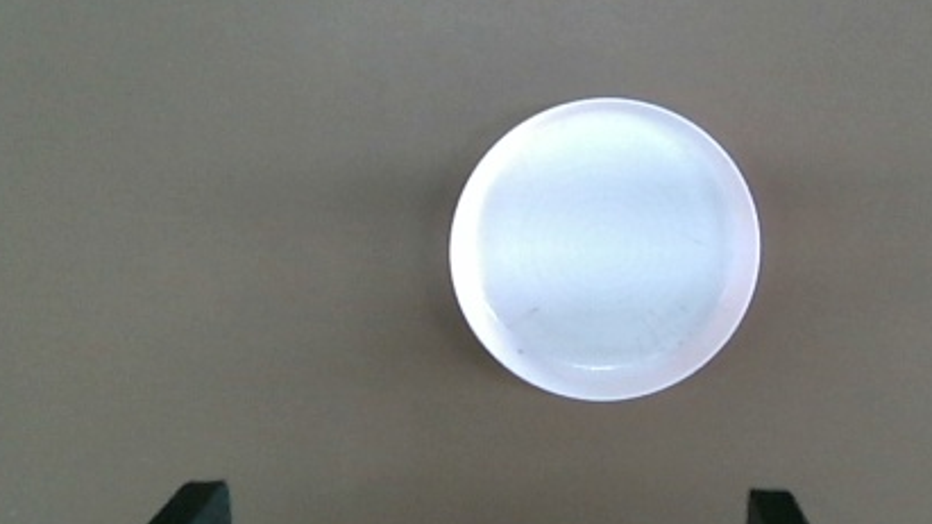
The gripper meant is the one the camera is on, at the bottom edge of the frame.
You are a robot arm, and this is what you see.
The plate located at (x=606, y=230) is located 373 mm from the end effector's fingertips.
